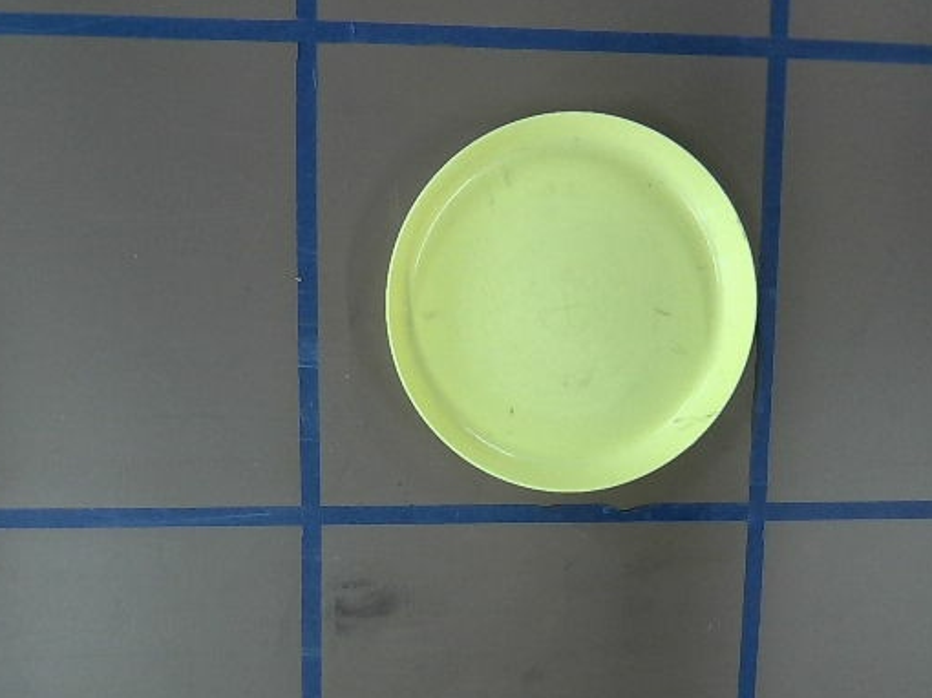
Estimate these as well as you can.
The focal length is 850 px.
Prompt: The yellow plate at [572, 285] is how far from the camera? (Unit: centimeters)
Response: 43.3 cm, roughly.

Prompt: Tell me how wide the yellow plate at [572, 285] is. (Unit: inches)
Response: 7.4 in or so.

